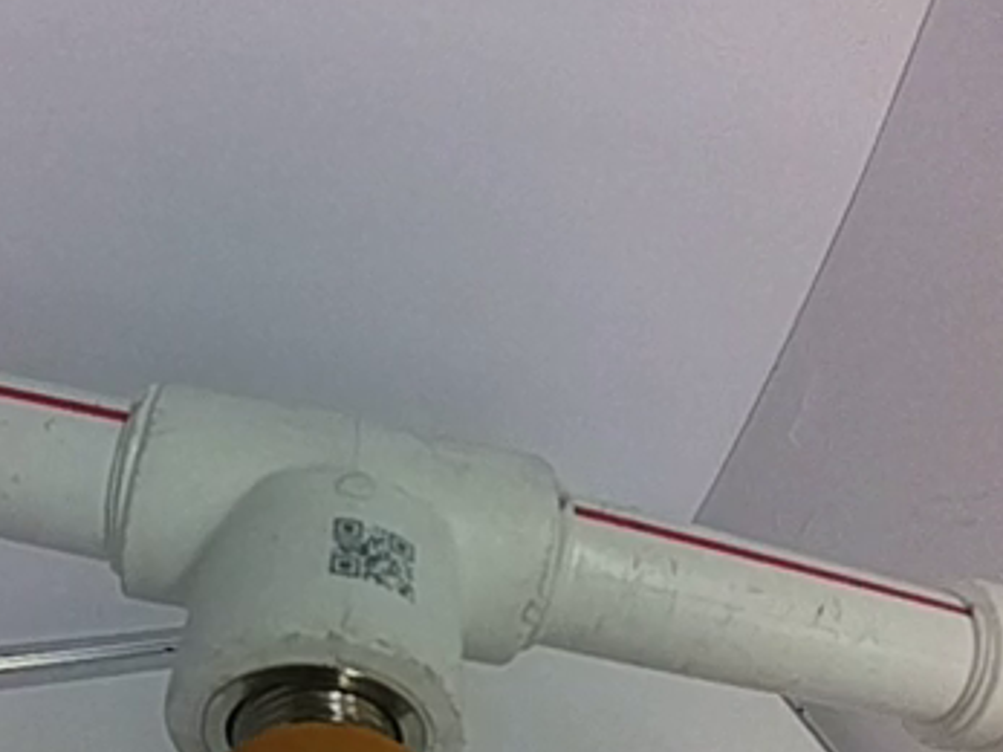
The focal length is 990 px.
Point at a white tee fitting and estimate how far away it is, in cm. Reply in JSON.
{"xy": [325, 539], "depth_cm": 12.5}
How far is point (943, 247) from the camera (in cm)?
62.9
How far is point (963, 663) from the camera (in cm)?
15.5
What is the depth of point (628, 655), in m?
0.15
